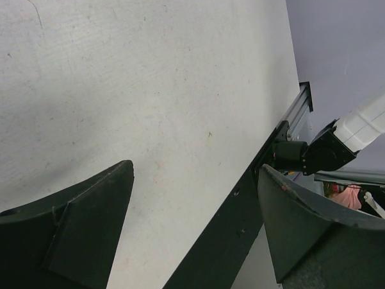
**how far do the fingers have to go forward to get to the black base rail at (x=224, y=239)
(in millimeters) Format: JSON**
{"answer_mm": 43}

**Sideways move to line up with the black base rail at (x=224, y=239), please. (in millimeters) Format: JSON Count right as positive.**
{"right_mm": 36}

